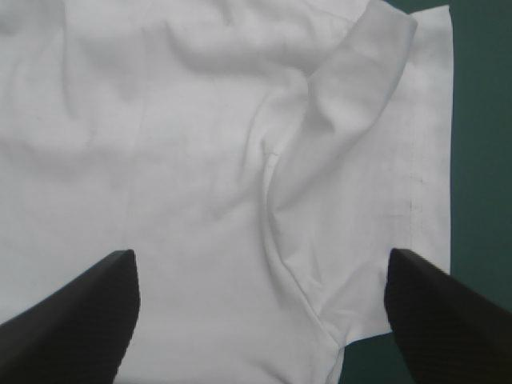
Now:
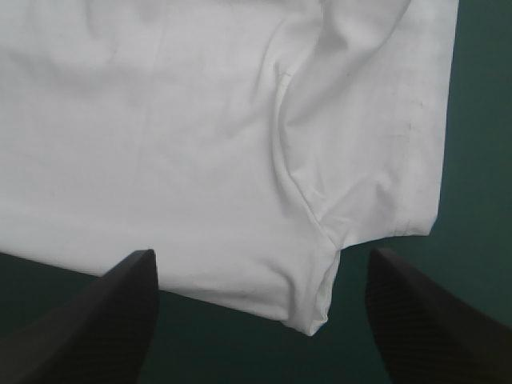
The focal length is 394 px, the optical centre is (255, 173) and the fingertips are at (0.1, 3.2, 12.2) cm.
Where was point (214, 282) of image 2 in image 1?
out of view
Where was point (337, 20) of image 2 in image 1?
[321, 101]
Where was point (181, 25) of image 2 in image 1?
[162, 102]
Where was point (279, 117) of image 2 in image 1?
[268, 200]
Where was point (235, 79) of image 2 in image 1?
[220, 158]
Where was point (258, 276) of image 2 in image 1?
[252, 381]
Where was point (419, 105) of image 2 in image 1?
[419, 182]
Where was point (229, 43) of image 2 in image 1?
[212, 120]
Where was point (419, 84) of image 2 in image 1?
[418, 159]
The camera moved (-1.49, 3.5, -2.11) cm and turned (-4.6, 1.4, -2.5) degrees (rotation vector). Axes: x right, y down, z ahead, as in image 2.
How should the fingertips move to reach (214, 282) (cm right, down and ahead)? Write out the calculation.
Match in image 1: out of view, so can't triangulate
Estimated depth ≈ 28.0 cm
Right of the camera = (x - centre x) · depth / focal length = (214 - 255) · 28.0 / 394 = -2.9 cm
Down from the camera = (y - centre y) · depth / focal length = (282 - 173) · 28.0 / 394 = 7.7 cm
Offset = (right, down, depth) - fingertips = (-2.9, 7.7, 28.0) - (0.1, 3.2, 12.2) = (-3.0, 4.5, 15.8) cm
Between the fingers? no
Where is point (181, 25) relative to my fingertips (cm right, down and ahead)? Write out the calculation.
Match in image 1: (162, 102)
Lens distortion: small
Corrected for the turn = (162, 102) rotated by (4.6, -1.4, 2.5) degrees = (154, 64)
Shift in y = 64 - 25 = 39 px
Pixels from centre = 64 - 173 = -109 px
Depth = (focal length · move down - pixels from centre · move ahead) / shift = (394 · 3.5 - (-109) · (-2.11)) / 39 = (1379 - 229.99) / 39 = 1149.01 / 39 = 29.5 cm
Right of the camera = (x - centre x) · depth / focal length = (181 - 255) · 29.5 / 394 = -5.5 cm
Down from the camera = (y - centre y) · depth / focal length = (25 - 173) · 29.5 / 394 = -11.1 cm
Offset = (right, down, depth) - fingertips = (-5.5, -11.1, 29.5) - (0.1, 3.2, 12.2) = (-5.6, -14.3, 17.3) cm
Between the fingers? no
